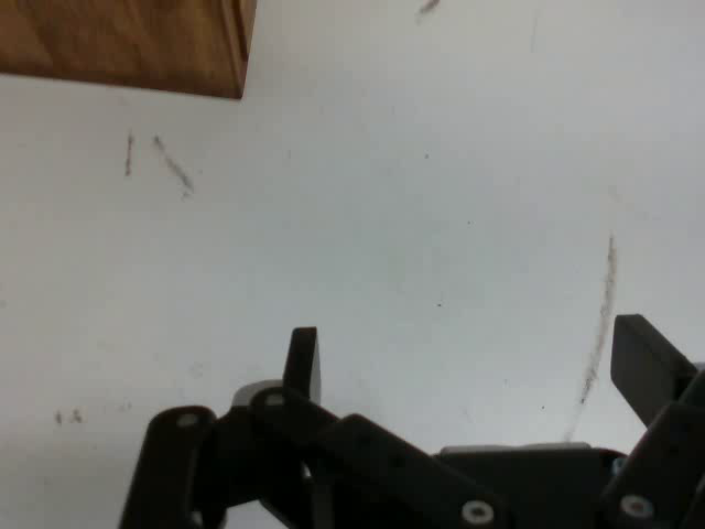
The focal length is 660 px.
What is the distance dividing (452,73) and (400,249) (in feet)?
0.420

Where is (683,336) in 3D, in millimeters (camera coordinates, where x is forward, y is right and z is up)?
(383, 188, -42)

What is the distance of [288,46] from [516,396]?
10.03 inches

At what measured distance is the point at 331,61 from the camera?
1.394 feet

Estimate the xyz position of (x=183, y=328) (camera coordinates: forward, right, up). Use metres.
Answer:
(0.357, -0.091, -0.035)

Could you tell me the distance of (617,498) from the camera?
0.097 metres

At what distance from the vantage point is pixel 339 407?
0.351 m

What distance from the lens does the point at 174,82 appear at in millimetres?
399

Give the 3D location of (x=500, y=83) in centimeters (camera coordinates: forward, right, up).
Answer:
(43.0, 9.5, 11.6)

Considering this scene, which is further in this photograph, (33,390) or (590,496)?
(33,390)

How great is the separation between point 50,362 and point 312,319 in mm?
136

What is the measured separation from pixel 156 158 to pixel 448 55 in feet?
0.643

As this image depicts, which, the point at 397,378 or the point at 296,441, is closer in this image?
the point at 296,441

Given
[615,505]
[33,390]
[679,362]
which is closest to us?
[615,505]

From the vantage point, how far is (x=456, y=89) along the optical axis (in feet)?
1.396

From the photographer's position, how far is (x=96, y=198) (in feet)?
1.241

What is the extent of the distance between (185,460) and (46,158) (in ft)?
1.053

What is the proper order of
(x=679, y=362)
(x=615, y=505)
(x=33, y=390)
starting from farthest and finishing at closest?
(x=33, y=390), (x=679, y=362), (x=615, y=505)

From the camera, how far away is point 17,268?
361 mm

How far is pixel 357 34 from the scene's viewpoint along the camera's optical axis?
433mm

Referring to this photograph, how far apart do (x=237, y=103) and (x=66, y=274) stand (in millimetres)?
141

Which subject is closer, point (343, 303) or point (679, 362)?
point (679, 362)

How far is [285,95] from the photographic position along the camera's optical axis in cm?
41.3
